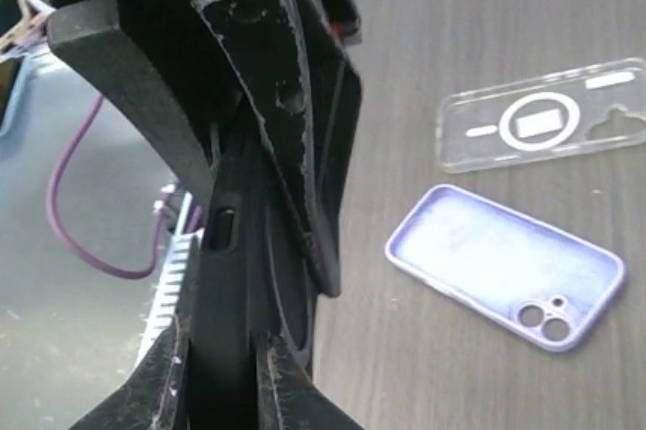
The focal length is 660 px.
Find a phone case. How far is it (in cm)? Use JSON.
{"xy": [526, 273], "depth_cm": 44.5}
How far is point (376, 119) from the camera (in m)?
0.581
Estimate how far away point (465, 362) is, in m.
0.437
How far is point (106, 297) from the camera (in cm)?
63.0
